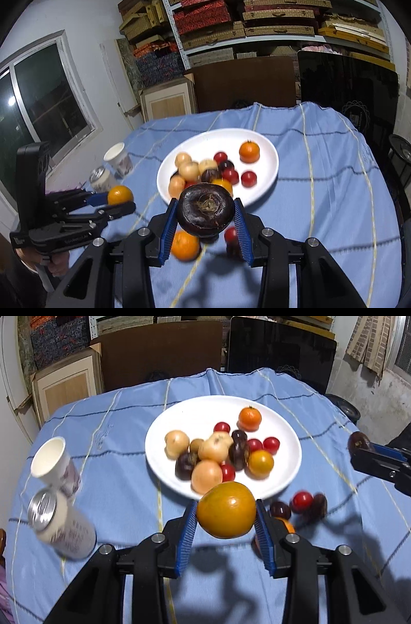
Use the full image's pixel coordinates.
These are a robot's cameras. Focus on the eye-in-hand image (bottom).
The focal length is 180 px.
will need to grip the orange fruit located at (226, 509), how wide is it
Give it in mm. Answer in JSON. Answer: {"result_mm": 36}
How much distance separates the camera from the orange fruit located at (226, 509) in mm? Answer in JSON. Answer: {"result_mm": 96}
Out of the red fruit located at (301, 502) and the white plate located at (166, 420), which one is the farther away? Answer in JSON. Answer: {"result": "white plate"}
